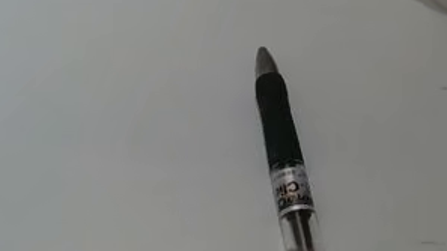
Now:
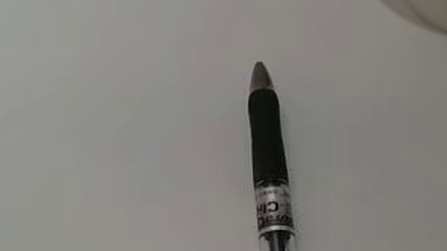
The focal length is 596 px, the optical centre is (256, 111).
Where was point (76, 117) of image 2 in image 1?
[86, 96]
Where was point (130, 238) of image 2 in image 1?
[144, 218]
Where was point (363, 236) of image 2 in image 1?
[381, 218]
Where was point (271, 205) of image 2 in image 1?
[291, 185]
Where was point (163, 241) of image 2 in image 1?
[178, 221]
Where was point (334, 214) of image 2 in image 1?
[352, 196]
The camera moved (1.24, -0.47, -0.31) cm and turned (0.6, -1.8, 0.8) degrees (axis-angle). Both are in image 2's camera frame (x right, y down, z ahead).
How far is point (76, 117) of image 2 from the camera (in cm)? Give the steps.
In image 1: (86, 96)
Lens distortion: small
Without the rotation = (86, 96) rotated by (-0.6, 1.8, -0.8) degrees = (106, 105)
Disparity in x = 106 - 76 = 30 px
Pixels from centre = 106 - 256 = -150 px
Depth = (focal length * move right - pixels from centre * move ahead) / disparity = (596 * 1.24 - (-150) * (-0.31)) / 30 = (739.04 - 46.5) / 30 = 692.54 / 30 = 23.1 cm
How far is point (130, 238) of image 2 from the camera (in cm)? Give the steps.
In image 1: (144, 218)
Lens distortion: small
Without the rotation = (144, 218) rotated by (-0.6, 1.8, -0.8) degrees = (165, 225)
Disparity in x = 165 - 130 = 35 px
Pixels from centre = 165 - 256 = -91 px
Depth = (focal length * move right - pixels from centre * move ahead) / disparity = (596 * 1.24 - (-91) * (-0.31)) / 35 = (739.04 - 28.21) / 35 = 710.83 / 35 = 20.3 cm
